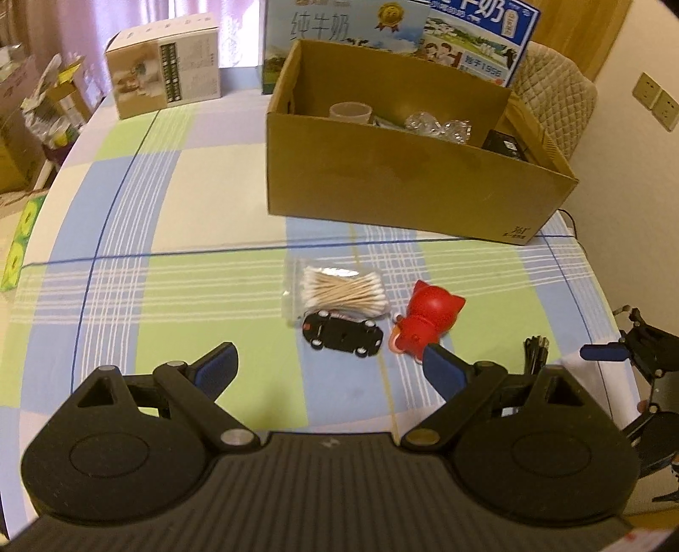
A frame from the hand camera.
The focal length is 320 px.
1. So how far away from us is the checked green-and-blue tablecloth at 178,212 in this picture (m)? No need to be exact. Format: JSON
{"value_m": 0.32}
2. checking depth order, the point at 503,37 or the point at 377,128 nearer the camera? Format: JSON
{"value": "point at 377,128"}
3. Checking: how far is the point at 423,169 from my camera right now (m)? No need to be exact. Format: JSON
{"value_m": 0.27}
